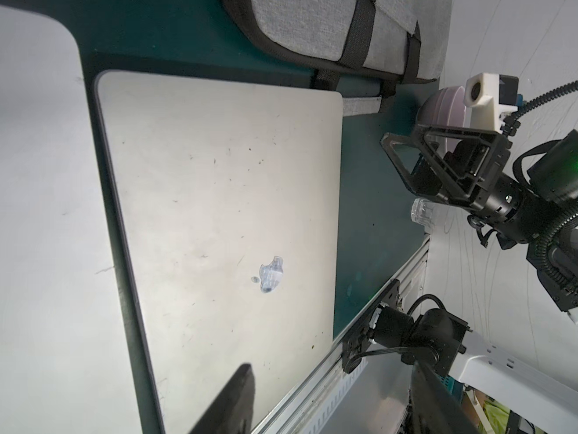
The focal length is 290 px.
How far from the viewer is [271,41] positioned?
8.40 inches

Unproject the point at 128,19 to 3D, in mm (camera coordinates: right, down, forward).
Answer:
(-82, -97, 169)

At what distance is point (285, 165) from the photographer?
25.7 cm

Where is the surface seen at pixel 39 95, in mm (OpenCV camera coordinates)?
(-105, -48, 144)

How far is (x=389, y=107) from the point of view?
39.4 centimetres

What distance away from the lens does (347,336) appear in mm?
443

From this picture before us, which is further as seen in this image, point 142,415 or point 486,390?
point 486,390

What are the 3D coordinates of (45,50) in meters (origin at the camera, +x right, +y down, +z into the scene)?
(-0.101, -0.066, 0.143)

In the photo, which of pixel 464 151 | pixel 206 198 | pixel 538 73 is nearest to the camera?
pixel 206 198

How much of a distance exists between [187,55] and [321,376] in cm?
38.8

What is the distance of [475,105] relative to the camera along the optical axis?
294 millimetres

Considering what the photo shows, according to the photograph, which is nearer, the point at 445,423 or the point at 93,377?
the point at 445,423

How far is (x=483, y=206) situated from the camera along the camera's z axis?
292 mm

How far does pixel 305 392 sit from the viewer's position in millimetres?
390

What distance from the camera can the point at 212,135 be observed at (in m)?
0.20

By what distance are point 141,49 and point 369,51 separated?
8.41 inches

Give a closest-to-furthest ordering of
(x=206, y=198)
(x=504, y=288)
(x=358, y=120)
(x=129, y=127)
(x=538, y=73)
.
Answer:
(x=129, y=127) → (x=206, y=198) → (x=358, y=120) → (x=538, y=73) → (x=504, y=288)

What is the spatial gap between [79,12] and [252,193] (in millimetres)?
130

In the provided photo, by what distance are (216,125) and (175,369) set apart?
0.531 feet

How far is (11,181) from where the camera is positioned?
5.64 inches

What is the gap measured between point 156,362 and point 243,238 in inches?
3.75

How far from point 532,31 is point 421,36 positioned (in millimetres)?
289

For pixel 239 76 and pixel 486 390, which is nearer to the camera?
pixel 239 76
